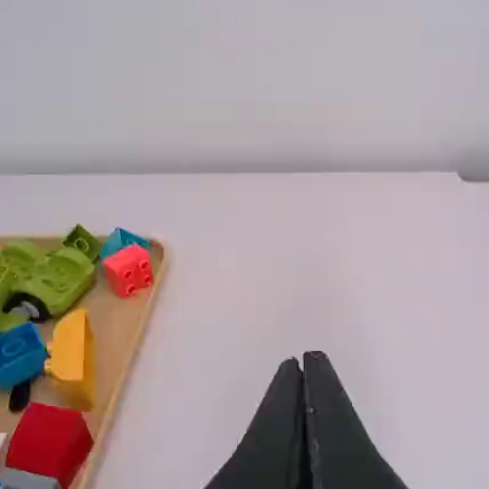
In the photo, the wooden tray at column 123, row 334 is found to the left of the gripper.
The wooden tray at column 123, row 334 lies ahead of the gripper tips, along the gripper axis, by 19.6 centimetres.
